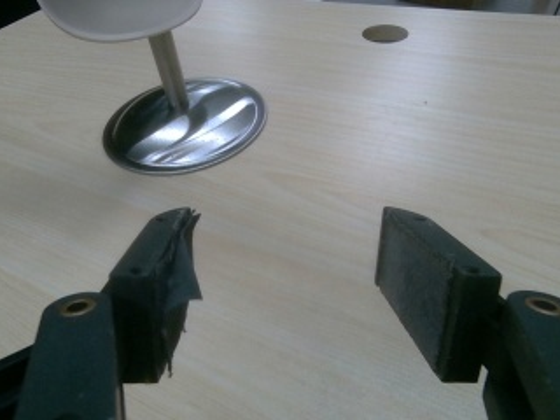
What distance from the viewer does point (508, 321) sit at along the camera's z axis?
0.07 metres

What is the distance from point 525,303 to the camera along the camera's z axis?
2.72 inches

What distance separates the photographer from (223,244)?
0.25 metres

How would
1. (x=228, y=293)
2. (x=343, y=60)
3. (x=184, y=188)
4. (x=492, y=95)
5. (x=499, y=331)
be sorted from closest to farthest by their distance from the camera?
(x=499, y=331), (x=228, y=293), (x=184, y=188), (x=492, y=95), (x=343, y=60)

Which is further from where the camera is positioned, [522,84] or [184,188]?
[522,84]

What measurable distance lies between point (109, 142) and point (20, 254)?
0.12 meters

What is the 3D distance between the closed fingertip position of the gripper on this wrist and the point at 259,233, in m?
0.14

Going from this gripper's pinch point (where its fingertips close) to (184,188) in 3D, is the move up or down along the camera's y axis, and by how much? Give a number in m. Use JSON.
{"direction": "up", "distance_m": 0.023}

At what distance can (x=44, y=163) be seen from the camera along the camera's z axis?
12.32 inches

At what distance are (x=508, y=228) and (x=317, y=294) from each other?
127 mm

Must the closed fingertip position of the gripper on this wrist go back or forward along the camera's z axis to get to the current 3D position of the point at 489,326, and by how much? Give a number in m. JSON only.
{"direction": "back", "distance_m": 0.041}

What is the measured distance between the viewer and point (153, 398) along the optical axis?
0.604 ft

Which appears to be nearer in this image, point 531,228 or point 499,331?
point 499,331

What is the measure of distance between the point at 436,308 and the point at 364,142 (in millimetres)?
245

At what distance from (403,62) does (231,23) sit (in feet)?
0.75

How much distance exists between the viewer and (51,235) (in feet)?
0.85

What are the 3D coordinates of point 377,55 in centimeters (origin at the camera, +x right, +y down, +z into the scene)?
(10.1, -16.2, 40.5)

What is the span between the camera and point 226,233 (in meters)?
0.25

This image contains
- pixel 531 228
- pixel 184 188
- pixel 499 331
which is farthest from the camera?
pixel 184 188

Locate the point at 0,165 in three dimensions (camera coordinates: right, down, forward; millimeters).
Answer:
(-246, -39, 315)

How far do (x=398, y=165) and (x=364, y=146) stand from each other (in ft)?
0.10

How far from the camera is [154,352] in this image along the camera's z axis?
7.1cm

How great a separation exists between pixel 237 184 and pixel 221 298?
0.10m

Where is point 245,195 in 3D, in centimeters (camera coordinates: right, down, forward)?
(-2.5, -1.1, 27.5)

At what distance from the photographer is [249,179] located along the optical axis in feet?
0.94

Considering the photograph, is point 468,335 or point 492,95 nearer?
point 468,335

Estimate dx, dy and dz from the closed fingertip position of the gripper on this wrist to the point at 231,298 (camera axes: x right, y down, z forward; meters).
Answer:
(-0.028, 0.045, 0.107)
